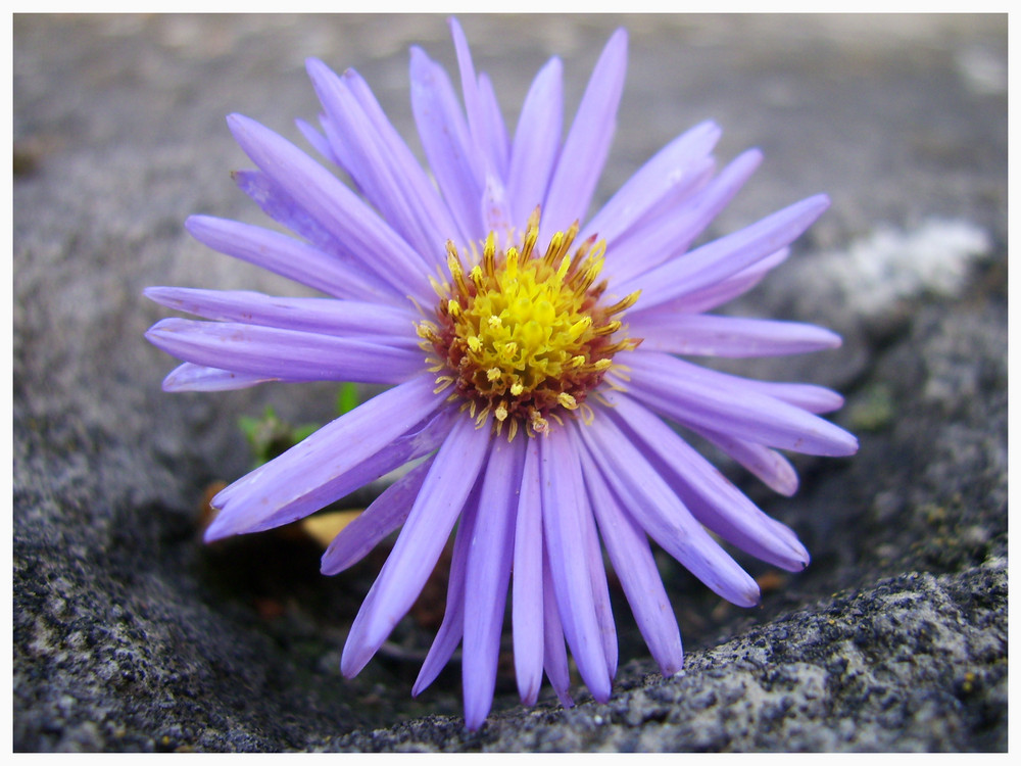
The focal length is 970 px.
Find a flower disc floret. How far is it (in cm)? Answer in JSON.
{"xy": [525, 331], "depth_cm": 4.9}
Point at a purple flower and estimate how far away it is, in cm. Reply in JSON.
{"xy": [508, 364], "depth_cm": 4.8}
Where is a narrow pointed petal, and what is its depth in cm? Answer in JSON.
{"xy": [490, 578], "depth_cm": 4.5}
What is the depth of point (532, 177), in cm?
5.4
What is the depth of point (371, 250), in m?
0.048
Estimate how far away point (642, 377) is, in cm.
5.1
